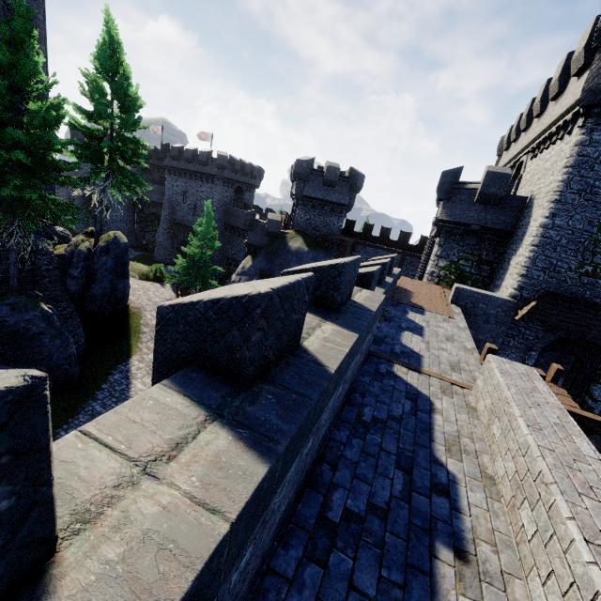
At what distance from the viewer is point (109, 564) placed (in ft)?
4.66

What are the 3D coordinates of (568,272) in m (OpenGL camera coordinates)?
(12.75, 1.32, -14.29)

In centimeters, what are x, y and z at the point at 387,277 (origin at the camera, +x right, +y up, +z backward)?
(409, 108, -1414)

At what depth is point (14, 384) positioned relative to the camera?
1067 millimetres

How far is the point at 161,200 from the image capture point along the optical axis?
50344 millimetres

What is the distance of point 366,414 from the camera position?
5699 mm

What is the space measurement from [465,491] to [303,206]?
28.7 meters

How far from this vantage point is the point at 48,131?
46.0 ft

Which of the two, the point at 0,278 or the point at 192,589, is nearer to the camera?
the point at 192,589

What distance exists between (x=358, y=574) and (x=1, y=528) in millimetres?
3295

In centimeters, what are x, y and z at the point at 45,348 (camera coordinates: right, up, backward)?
(-1396, -265, -1645)

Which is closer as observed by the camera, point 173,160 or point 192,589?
point 192,589

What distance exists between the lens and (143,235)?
53875 mm

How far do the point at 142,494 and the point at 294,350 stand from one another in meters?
2.32

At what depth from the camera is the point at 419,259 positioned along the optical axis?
100ft

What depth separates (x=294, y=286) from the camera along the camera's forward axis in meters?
3.27

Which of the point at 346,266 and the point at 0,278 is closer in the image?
the point at 346,266

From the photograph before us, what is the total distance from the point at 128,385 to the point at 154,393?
20598mm

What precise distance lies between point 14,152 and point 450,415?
1927 centimetres

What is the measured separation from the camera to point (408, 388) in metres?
6.95

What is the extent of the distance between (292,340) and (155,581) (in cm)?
258

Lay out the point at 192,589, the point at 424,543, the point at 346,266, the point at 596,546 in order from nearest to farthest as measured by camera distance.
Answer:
the point at 192,589 → the point at 596,546 → the point at 424,543 → the point at 346,266

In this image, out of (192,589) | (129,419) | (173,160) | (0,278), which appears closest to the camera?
(192,589)
